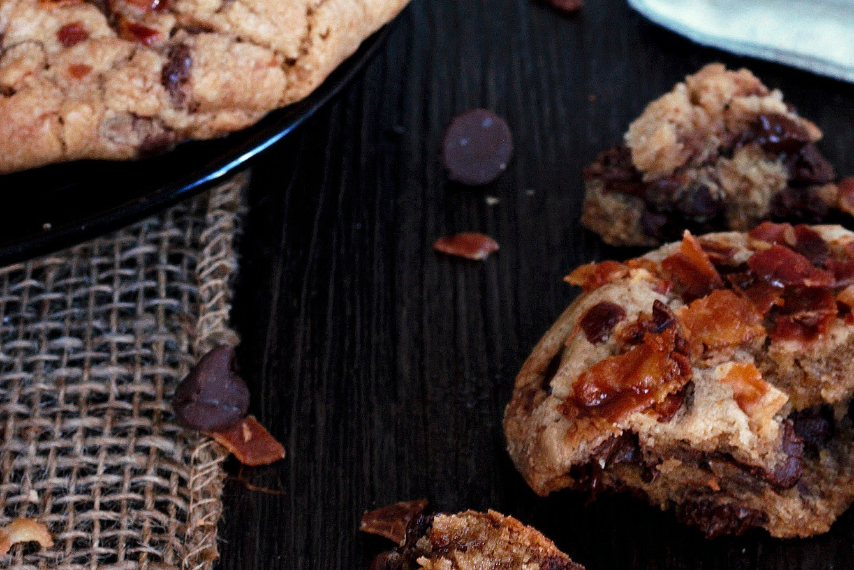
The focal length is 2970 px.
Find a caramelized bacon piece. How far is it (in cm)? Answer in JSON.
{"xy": [634, 380], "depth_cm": 43.1}
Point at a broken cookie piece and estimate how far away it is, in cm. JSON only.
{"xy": [768, 371], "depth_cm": 44.3}
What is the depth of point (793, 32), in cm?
51.6
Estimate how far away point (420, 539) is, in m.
0.427
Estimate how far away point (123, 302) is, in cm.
46.5
